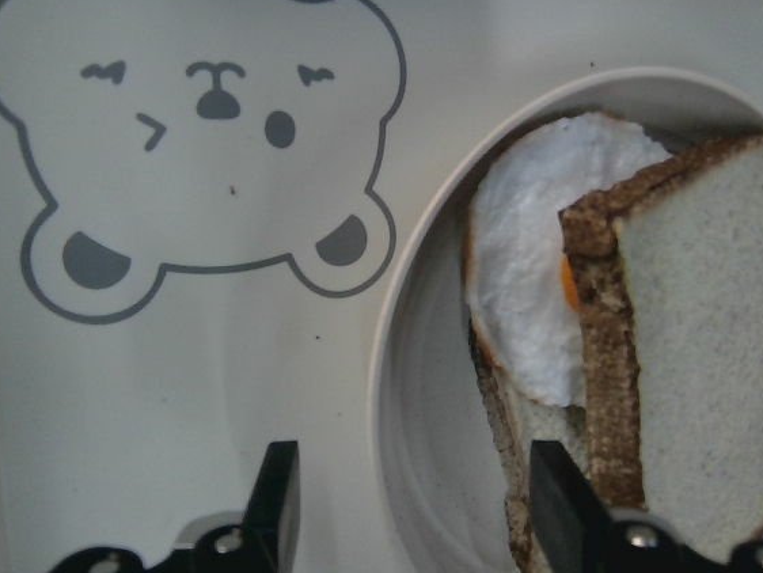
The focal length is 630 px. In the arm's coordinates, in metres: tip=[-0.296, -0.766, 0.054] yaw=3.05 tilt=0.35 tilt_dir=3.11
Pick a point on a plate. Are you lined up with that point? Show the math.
Plate: at (439, 471)
Where the gripper would land: (352, 415)
Gap right in the picture ~ 0.031 m
Gap up in the picture ~ -0.023 m
Picture right, in the arm's axes = (cos(yaw), sin(yaw)) = (cos(3.05), sin(3.05)) = (-0.996, 0.091)
Picture up, in the arm's axes = (-sin(yaw), cos(yaw)) = (-0.091, -0.996)
Move = gap right * picture right + gap up * picture up = 0.031 * (-0.996, 0.091) + (-0.023) * (-0.091, -0.996) = (-0.029, 0.026) m
New position = tip + move = (-0.296, -0.766) + (-0.029, 0.026) = (-0.325, -0.740) m
Length of the move = sqrt((-0.029)**2 + 0.026**2) = 0.039 m
Lined up (within 0.02 m)? 0.039 >= 0.02, so no
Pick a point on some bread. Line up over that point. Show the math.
Bread: at (678, 253)
Where the gripper would land: (352, 415)
Gap right in the picture ~ 0.090 m
Gap up in the picture ~ 0.054 m
Picture right, in the arm's axes = (cos(yaw), sin(yaw)) = (cos(3.05), sin(3.05)) = (-0.996, 0.091)
Picture up, in the arm's axes = (-sin(yaw), cos(yaw)) = (-0.091, -0.996)
Move = gap right * picture right + gap up * picture up = 0.090 * (-0.996, 0.091) + 0.054 * (-0.091, -0.996) = (-0.095, -0.046) m
New position = tip + move = (-0.296, -0.766) + (-0.095, -0.046) = (-0.391, -0.812) m
Length of the move = sqrt((-0.095)**2 + (-0.046)**2) = 0.106 m
Lined up to begin with (within 0.02 m)? 0.106 >= 0.02, so no
